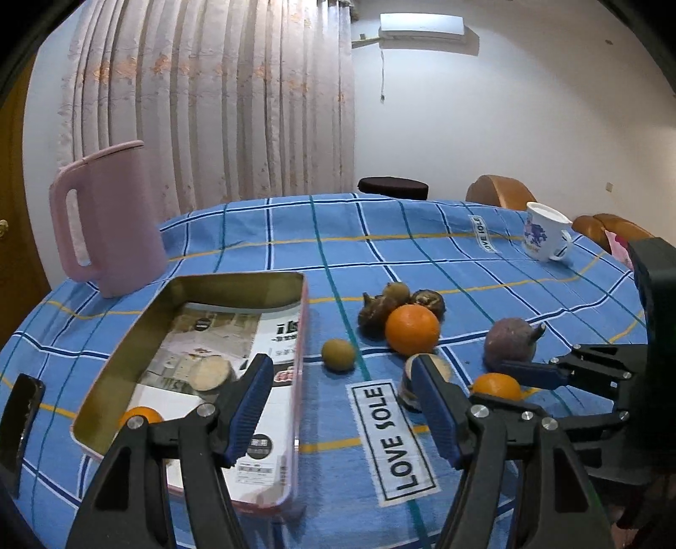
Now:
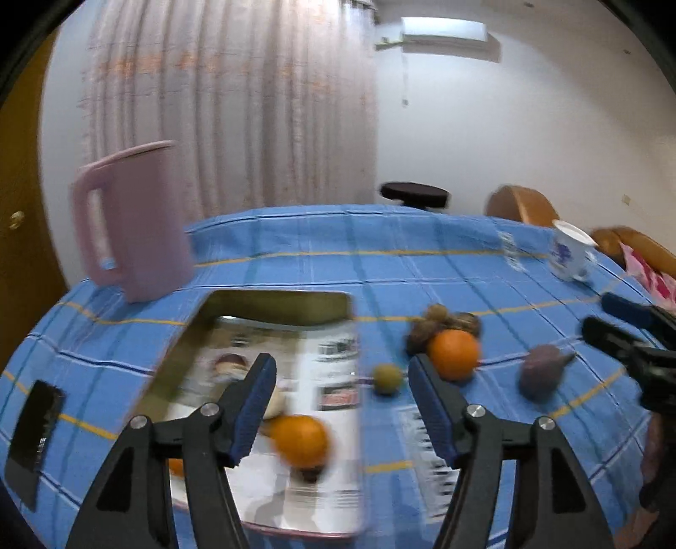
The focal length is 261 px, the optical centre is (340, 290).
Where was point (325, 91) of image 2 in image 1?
[302, 89]
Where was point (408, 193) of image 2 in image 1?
[386, 186]
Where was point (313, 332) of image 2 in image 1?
[270, 313]
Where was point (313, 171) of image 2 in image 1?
[290, 168]
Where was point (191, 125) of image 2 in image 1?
[168, 127]
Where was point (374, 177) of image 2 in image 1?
[352, 173]
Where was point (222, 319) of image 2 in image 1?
[187, 306]
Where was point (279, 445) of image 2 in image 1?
hidden
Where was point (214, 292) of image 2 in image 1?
[176, 279]
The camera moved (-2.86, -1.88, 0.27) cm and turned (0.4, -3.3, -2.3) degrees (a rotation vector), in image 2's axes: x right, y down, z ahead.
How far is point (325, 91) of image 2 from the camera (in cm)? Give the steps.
Same point in image 1: (302, 89)
Lens distortion: too large to triangulate
Estimated depth ≈ 142.4 cm
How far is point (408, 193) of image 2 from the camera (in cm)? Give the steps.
Same point in image 1: (386, 186)
Lens distortion: too large to triangulate
Estimated depth ≈ 196.9 cm
